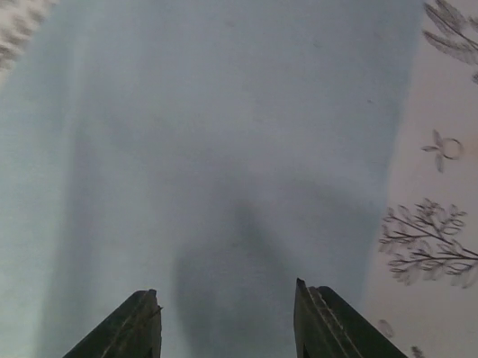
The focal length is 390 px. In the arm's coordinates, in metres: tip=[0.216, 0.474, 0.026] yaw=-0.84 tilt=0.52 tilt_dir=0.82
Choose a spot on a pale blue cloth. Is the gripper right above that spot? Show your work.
Pale blue cloth: at (187, 117)
Where the gripper would land: (239, 297)
Offset right in the picture: about -0.015 m
Offset up in the picture: about 0.052 m
Picture right, in the arm's axes = (cos(yaw), sin(yaw)) = (cos(-0.84), sin(-0.84)) = (0.667, -0.745)
Picture up, in the arm's axes = (-sin(yaw), cos(yaw)) = (0.745, 0.667)
Move = offset right * picture right + offset up * picture up = -0.015 * (0.667, -0.745) + 0.052 * (0.745, 0.667) = (0.029, 0.046) m
Target = tip + move = (0.216, 0.474) + (0.029, 0.046) = (0.245, 0.520) m
Length of the move = sqrt(0.029^2 + 0.046^2) = 0.054 m
Lined up (within 0.02 m)? 0.054 >= 0.02, so no
